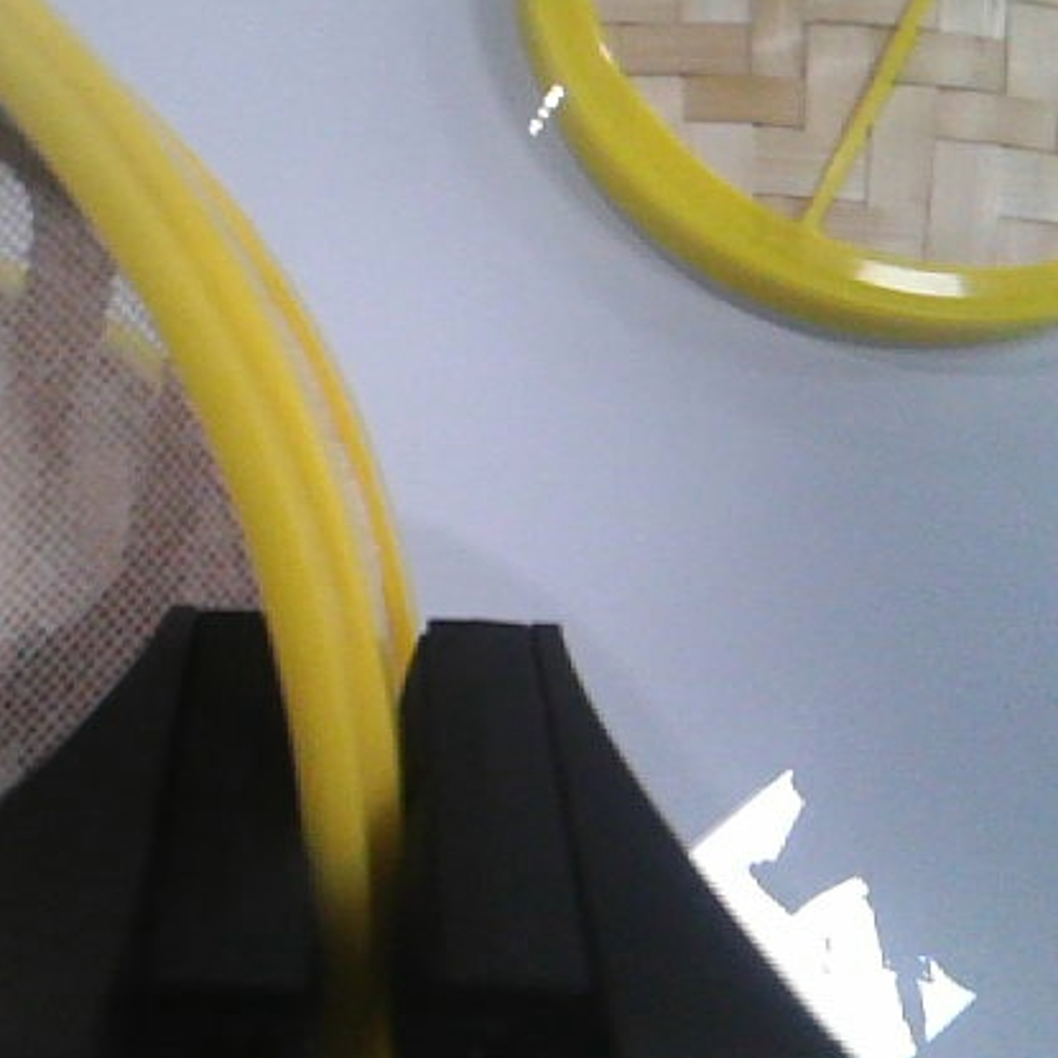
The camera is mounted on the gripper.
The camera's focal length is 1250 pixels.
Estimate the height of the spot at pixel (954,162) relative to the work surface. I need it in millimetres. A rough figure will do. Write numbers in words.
Twenty-six millimetres
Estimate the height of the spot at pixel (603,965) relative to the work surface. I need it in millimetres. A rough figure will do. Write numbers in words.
Two hundred twenty-one millimetres
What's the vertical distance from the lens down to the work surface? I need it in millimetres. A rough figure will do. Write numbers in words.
Two hundred ninety-seven millimetres
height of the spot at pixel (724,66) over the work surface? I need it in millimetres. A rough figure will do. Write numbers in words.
Twenty-six millimetres
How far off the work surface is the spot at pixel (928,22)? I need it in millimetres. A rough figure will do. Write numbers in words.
Thirty-four millimetres
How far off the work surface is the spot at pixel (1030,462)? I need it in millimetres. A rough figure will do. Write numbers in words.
Zero millimetres
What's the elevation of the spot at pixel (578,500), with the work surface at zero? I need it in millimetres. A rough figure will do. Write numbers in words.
Zero millimetres
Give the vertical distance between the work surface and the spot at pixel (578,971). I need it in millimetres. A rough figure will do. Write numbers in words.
Two hundred twenty millimetres
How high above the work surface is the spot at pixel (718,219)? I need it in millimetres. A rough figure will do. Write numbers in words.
Seventeen millimetres
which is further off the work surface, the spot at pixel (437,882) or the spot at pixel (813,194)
The spot at pixel (437,882)
